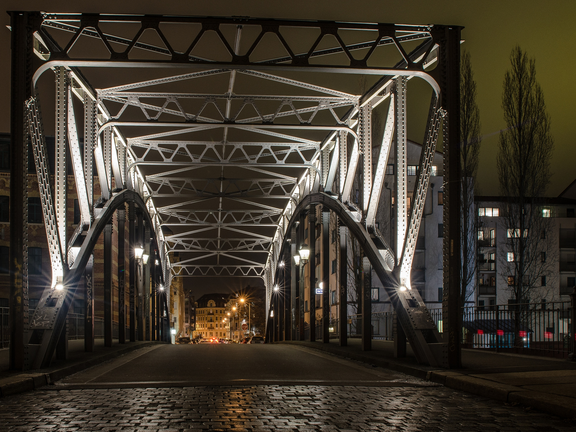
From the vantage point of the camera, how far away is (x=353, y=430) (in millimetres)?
5871

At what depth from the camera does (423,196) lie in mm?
11624

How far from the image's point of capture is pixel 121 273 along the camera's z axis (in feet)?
56.9

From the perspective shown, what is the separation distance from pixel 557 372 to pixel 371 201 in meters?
6.06

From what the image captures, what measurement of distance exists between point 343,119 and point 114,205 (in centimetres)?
747

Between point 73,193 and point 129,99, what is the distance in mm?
22252

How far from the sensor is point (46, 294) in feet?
35.7

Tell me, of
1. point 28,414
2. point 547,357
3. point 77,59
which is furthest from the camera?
point 547,357

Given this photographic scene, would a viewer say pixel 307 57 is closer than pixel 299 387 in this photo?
No

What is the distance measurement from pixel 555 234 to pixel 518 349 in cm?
4004

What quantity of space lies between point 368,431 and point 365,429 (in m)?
0.06

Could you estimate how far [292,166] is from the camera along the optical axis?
24.9 m

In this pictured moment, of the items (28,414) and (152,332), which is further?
(152,332)

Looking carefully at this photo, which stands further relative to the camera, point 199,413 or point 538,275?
point 538,275

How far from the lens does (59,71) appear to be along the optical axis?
39.9 ft

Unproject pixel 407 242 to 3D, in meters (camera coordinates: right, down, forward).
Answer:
(2.23, 0.50, 12.10)

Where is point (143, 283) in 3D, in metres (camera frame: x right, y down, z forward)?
(-5.88, 2.77, 25.65)

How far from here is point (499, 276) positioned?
4856 centimetres

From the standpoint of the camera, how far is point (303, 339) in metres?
25.8

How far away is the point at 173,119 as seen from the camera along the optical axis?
2553 centimetres

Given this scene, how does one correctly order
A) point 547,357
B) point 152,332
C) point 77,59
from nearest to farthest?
point 77,59 → point 547,357 → point 152,332

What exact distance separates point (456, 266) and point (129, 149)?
15369 millimetres

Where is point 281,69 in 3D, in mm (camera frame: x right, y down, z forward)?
(-125, -2711, 11769)
